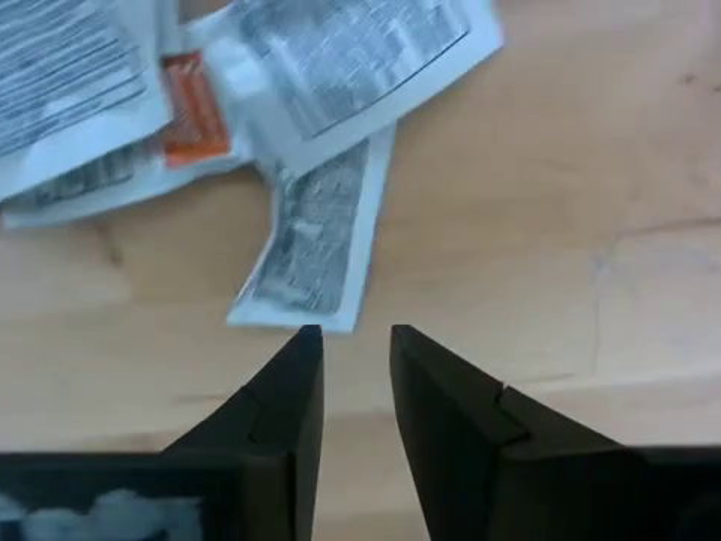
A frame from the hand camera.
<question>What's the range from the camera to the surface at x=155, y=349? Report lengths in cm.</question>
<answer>13 centimeters</answer>
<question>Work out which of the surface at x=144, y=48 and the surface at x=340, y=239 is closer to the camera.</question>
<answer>the surface at x=144, y=48</answer>
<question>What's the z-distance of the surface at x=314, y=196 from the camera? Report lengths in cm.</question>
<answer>11 centimeters</answer>
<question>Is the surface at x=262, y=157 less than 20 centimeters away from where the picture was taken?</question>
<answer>yes</answer>
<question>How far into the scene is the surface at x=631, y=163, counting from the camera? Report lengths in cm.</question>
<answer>11 centimeters</answer>
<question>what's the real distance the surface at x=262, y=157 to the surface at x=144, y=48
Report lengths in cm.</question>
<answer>3 centimeters</answer>
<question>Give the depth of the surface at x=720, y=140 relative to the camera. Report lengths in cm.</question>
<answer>11 centimeters</answer>
